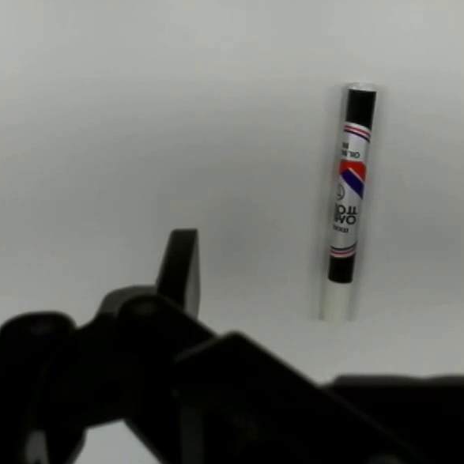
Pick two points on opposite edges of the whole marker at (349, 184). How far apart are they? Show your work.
Actual size ~ 14.5 cm
Edge pixels: (334, 321), (361, 87)
Size in the image = sqrt((361 - 334)**2 + (321 - 87)**2) = 236 px
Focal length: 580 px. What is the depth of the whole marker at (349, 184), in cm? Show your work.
Depth = focal length * actual size / size in the image = 580 * 14.5 / 236 = 35.6 cm
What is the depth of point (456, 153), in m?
0.347
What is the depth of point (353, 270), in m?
0.351
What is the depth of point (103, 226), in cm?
35.4
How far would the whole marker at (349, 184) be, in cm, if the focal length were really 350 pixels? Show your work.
Depth = focal length * actual size / size in the image = 350 * 14.5 / 236 = 21.5 cm
